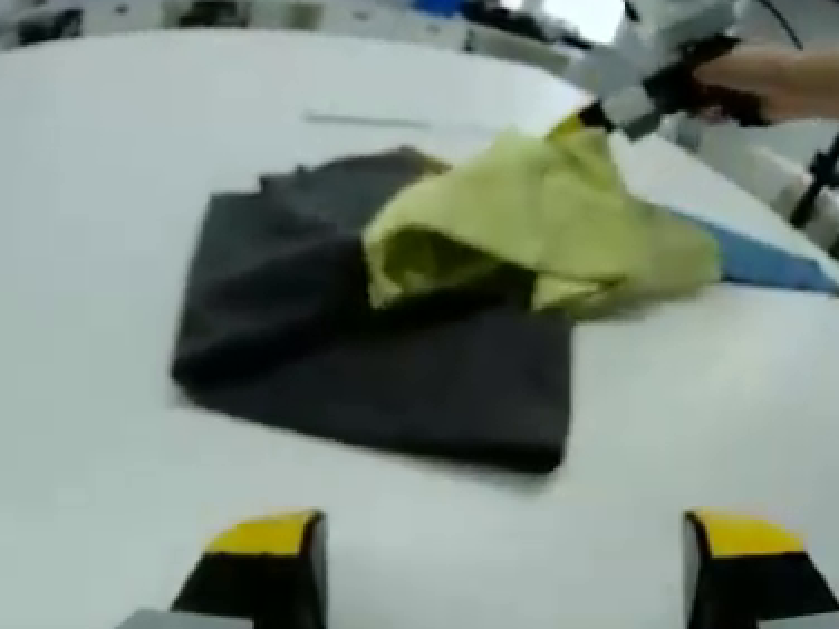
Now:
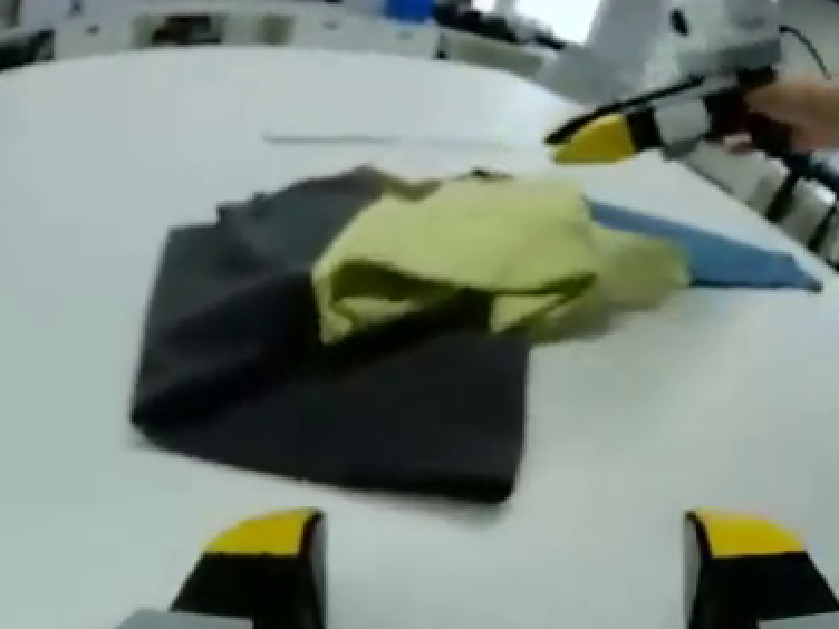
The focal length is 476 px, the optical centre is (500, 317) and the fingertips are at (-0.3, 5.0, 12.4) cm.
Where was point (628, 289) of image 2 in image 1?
[663, 278]
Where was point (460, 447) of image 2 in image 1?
[509, 417]
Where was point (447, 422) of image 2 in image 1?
[495, 392]
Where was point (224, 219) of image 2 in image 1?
[266, 189]
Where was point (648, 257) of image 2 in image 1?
[681, 249]
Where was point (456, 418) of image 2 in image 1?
[503, 389]
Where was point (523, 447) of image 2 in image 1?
[570, 420]
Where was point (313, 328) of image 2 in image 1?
[363, 293]
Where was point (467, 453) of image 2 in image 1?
[516, 423]
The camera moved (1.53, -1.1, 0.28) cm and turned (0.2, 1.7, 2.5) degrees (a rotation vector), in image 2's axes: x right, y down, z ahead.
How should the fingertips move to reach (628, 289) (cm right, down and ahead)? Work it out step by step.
Match in image 1: (663, 278)
Lens distortion: too large to triangulate
Estimated depth ≈ 32.2 cm
Right of the camera ≈ 8.9 cm
Down from the camera ≈ -2.0 cm
Offset = (right, down, depth) - fingertips = (8.9, -2.0, 32.2) - (-0.3, 5.0, 12.4) = (9.2, -7.0, 19.8) cm
Would closing now pinch that exact spot? no
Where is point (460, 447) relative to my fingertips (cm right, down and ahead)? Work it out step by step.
Match in image 1: (509, 417)
Lens distortion: small
Without the rotation = (509, 417) rotated by (-0.2, -1.7, -2.5) degrees = (499, 419)
Disparity in x = 499 - 460 = 39 px
Pixels from centre = 499 - 500 = -1 px
Depth = (focal length · move right - pixels from centre · move ahead) / disparity = (476 · 1.53 - (-1) · 0.28) / 39 = (728.28 - (-0.28)) / 39 = 728.56 / 39 = 18.7 cm
Right of the camera = (x - centre x) · depth / focal length = (460 - 500) · 18.7 / 476 = -1.6 cm
Down from the camera = (y - centre y) · depth / focal length = (447 - 317) · 18.7 / 476 = 5.1 cm
Offset = (right, down, depth) - fingertips = (-1.6, 5.1, 18.7) - (-0.3, 5.0, 12.4) = (-1.3, 0.1, 6.3) cm
Would closing now pinch that exact spot? no
